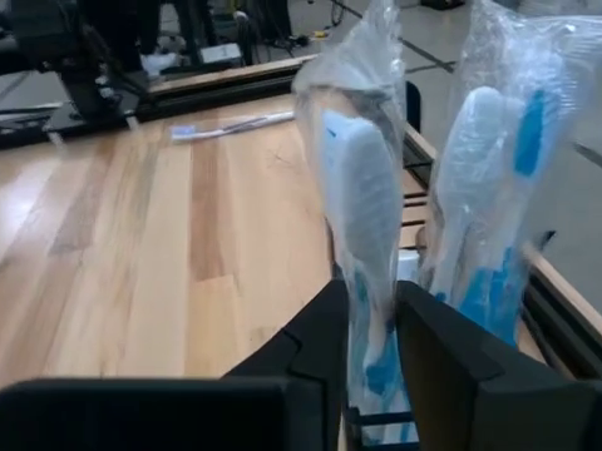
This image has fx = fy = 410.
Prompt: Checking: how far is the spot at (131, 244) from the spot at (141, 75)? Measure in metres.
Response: ~0.453 m

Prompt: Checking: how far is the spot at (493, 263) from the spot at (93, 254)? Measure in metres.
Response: ~0.366 m

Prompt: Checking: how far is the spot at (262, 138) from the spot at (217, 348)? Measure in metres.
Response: ~0.315 m

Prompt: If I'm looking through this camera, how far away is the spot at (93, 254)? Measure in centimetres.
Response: About 38.8 cm from the camera.

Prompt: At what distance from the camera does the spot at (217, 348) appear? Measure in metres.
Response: I'd say 0.283 m.

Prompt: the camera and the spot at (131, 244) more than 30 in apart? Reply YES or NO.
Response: NO

